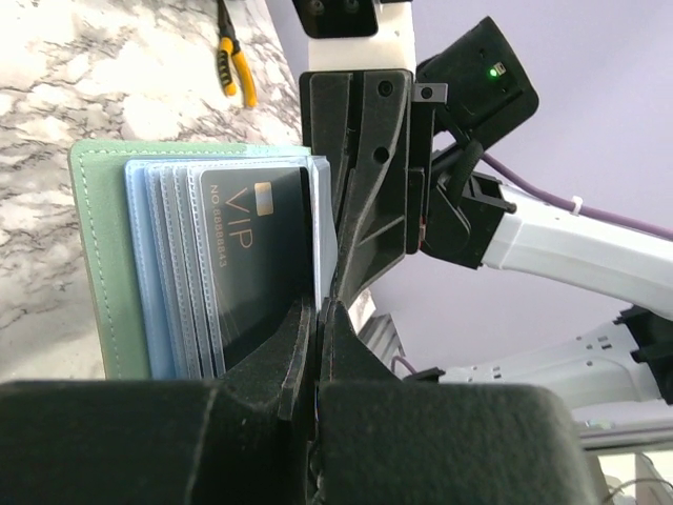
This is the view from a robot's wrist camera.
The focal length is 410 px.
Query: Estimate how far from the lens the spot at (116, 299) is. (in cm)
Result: It's about 12.4cm away.
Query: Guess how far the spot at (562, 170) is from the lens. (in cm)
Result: That's 63.7cm.
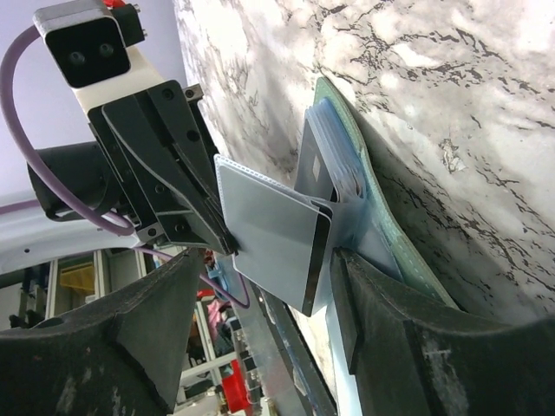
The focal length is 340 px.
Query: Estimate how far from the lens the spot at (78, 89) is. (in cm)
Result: It's about 22.1cm away.
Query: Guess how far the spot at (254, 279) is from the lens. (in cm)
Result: That's 19.6cm.
